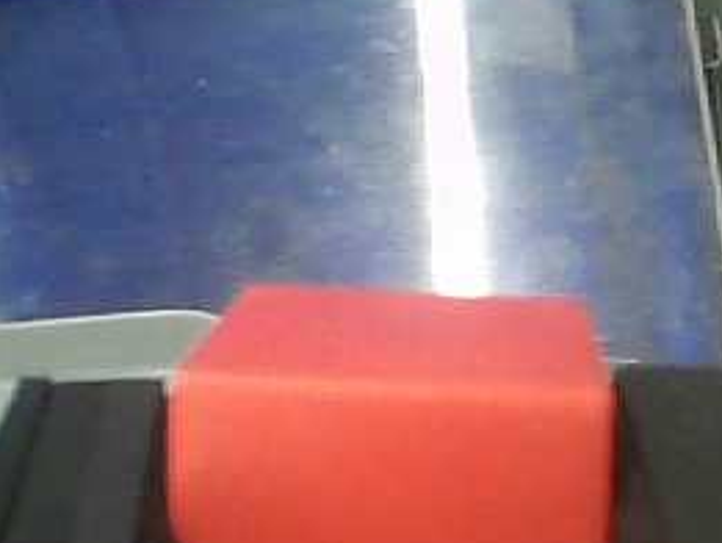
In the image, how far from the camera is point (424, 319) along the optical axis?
0.122 meters

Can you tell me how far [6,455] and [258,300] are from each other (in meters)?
0.029

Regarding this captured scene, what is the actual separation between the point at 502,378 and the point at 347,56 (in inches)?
15.49

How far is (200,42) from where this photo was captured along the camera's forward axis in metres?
0.518

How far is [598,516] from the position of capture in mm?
107

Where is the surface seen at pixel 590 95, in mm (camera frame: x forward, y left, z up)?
(446, -75, 57)

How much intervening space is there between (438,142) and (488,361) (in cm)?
34.3

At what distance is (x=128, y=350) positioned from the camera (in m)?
0.410

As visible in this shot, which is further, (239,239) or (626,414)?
(239,239)

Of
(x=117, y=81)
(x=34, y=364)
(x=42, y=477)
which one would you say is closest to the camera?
(x=42, y=477)

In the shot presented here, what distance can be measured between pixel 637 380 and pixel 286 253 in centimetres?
32.5

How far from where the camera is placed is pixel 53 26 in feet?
1.797

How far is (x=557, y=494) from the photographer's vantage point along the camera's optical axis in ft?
0.348

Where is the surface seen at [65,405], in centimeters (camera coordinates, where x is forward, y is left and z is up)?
(11.1, 2.3, -1.0)

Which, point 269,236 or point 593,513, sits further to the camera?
point 269,236

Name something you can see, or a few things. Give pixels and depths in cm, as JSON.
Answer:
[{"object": "red block", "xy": [388, 541], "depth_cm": 10.8}]

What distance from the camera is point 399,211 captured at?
0.433 meters

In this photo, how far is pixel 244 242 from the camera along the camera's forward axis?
0.442 m
